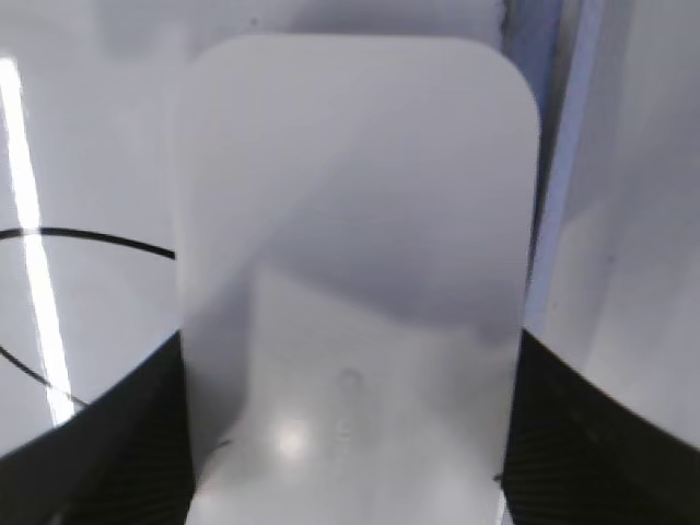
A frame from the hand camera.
> Next: point (2, 419) or the spot near (350, 252), which is closer to the camera?
spot near (350, 252)
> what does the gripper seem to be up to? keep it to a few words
maybe holding a rounded grey object
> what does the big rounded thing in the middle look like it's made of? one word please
plastic
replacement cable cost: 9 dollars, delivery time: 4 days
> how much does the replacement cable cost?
the replacement cable costs 9 dollars.
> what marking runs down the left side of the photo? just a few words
a bright white streak
> 7 cm — is point (302, 393) closer than that to the camera? Reply YES or NO.
NO.
